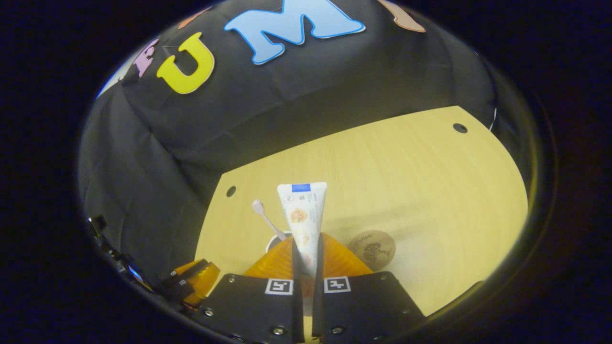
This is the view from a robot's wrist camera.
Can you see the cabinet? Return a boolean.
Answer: False
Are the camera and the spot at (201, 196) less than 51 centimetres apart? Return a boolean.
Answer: False
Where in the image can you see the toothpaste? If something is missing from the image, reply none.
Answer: (302, 215)
